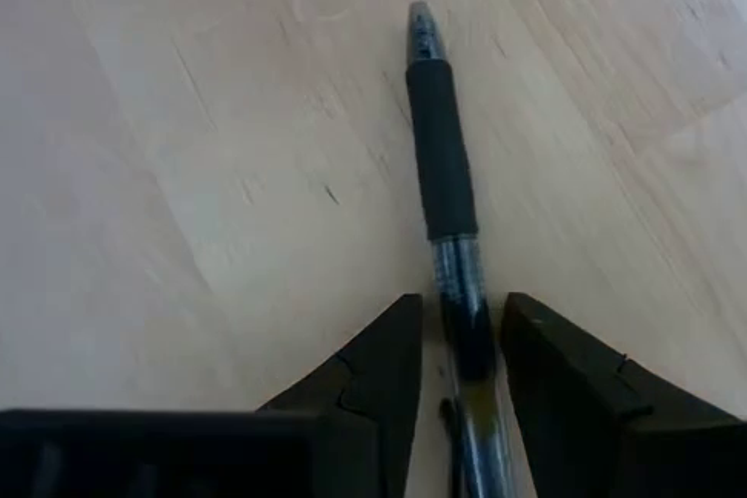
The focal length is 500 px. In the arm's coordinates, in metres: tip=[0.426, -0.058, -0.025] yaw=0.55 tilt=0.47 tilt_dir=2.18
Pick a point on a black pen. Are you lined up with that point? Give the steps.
Black pen: at (443, 163)
Where the gripper would land: (465, 316)
Offset right in the picture ≈ -0.005 m
Offset up in the picture ≈ 0.028 m
Picture right, in the arm's axes = (cos(yaw), sin(yaw)) = (cos(0.55), sin(0.55)) = (0.853, 0.523)
Picture up, in the arm's axes = (-sin(yaw), cos(yaw)) = (-0.523, 0.853)
Move = offset right · picture right + offset up · picture up = -0.005 · (0.853, 0.523) + 0.028 · (-0.523, 0.853) = (-0.019, 0.021) m
Target = tip + move = (0.426, -0.058) + (-0.019, 0.021) = (0.407, -0.037) m
Length of the move = √((-0.019)² + 0.021²) = 0.028 m
Lined up (within 0.02 m)? 0.028 ≥ 0.02, so no
